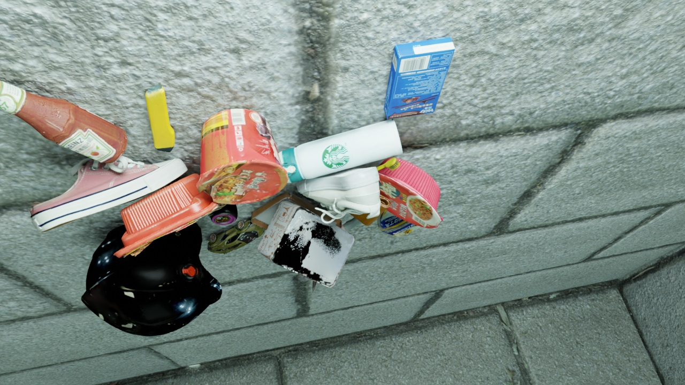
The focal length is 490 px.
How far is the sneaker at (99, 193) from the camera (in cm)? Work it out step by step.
Opposite edges: (30, 213), (182, 160)
True size across the line of sight ≈ 25.3 cm
Apparent size = √((182 - 30)² + (213 - 160)²) = 161 px
Depth = focal length × true size / apparent size = 490 × 25.3 / 161 = 77.0 cm
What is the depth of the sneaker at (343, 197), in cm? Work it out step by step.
Opposite edges: (297, 191), (379, 182)
True size across the line of sight ≈ 15.1 cm
Apparent size = √((379 - 297)² + (191 - 182)²) = 82 px
Depth = focal length × true size / apparent size = 490 × 15.1 / 82 = 90.2 cm
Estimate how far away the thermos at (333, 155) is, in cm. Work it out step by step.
Opposite edges: (283, 167), (399, 134)
True size across the line of sight ≈ 21.3 cm
Apparent size = √((399 - 283)² + (167 - 134)²) = 121 px
Depth = focal length × true size / apparent size = 490 × 21.3 / 121 = 86.3 cm
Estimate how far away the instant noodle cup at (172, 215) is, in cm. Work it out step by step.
Opposite edges: (114, 253), (212, 199)
True size across the line of sight ≈ 19.2 cm
Apparent size = √((212 - 114)² + (253 - 199)²) = 112 px
Depth = focal length × true size / apparent size = 490 × 19.2 / 112 = 84.0 cm
